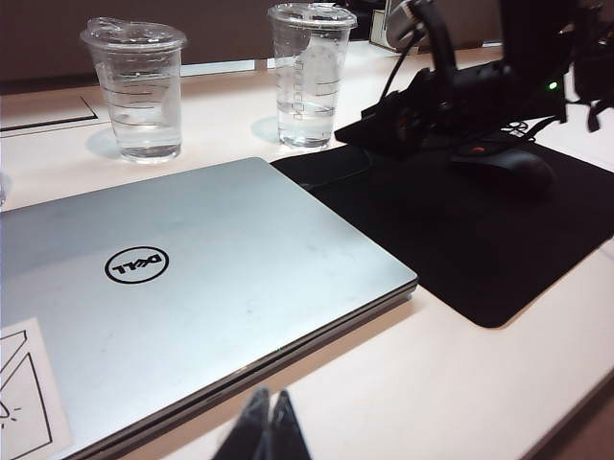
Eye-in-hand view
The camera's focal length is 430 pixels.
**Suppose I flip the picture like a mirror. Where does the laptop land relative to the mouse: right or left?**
right

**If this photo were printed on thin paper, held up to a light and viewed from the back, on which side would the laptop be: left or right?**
right

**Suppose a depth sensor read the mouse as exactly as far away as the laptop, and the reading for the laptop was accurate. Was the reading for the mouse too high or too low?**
too low

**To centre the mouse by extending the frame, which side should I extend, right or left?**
right

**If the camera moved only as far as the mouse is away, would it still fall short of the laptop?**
no

